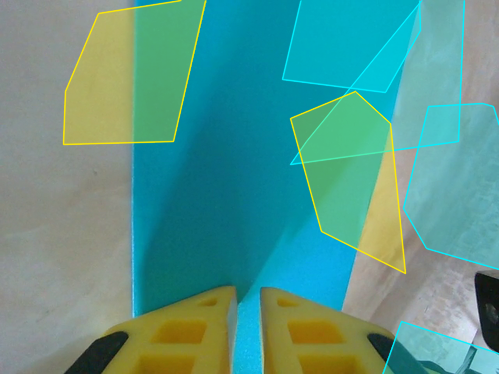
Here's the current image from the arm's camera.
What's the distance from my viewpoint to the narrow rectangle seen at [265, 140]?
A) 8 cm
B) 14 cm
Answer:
A
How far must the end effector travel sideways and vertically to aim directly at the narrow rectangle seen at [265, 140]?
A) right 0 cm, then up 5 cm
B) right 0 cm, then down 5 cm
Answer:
A
